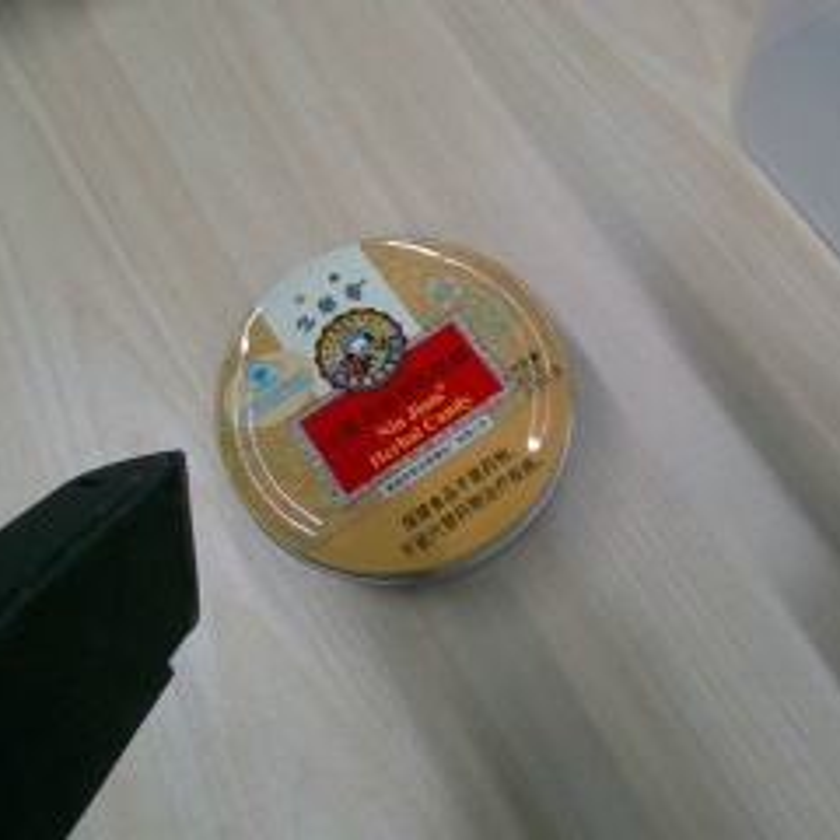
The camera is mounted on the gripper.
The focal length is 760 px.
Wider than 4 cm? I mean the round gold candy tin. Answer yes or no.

Yes.

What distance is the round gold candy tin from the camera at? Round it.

The round gold candy tin sits about 15 cm away.

